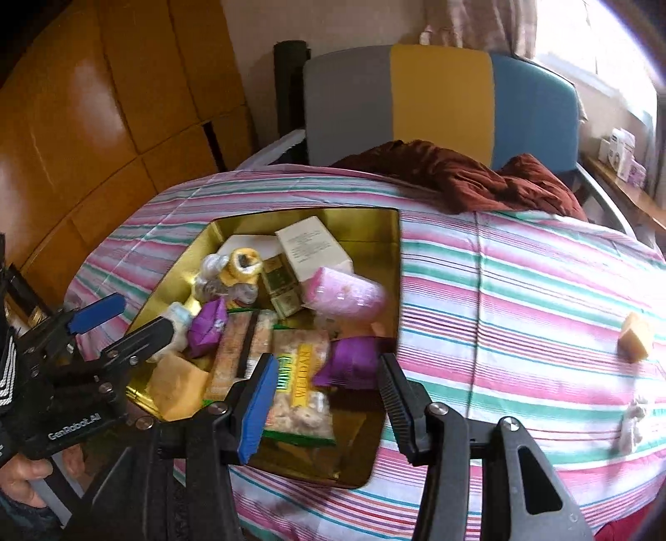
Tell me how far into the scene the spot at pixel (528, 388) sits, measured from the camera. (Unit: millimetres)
168 millimetres.

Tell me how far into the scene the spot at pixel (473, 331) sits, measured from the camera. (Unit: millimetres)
220 millimetres.

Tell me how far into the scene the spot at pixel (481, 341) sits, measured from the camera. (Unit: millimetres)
210 millimetres.

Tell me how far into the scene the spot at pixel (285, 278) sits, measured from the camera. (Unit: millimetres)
263 millimetres.

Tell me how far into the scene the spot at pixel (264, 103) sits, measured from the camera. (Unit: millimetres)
1147 millimetres.

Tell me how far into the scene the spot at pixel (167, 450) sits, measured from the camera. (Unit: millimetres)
58 millimetres.

